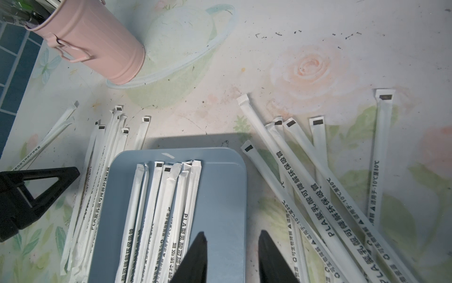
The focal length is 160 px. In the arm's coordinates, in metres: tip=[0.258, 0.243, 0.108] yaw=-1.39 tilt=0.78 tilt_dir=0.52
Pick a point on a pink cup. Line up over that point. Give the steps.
Pink cup: at (82, 30)
Spot straight below the gripper: (255, 215)
Error right in the image ≈ -0.214 m
Error up in the image ≈ 0.223 m
Image right, in the arm's axes = (cos(yaw), sin(yaw)) = (cos(-1.39), sin(-1.39)) = (0.180, -0.984)
Image up, in the arm's axes = (-sin(yaw), cos(yaw)) = (0.984, 0.180)
Move = error right × image right + error up × image up = -0.214 × (0.180, -0.984) + 0.223 × (0.984, 0.180) = (0.181, 0.251) m
New position = tip + move = (0.258, 0.243) + (0.181, 0.251) = (0.439, 0.494) m
Length of the move = √(0.181² + 0.251²) = 0.309 m
Lined up before the move (within 0.02 m)? 0.309 ≥ 0.02, so no
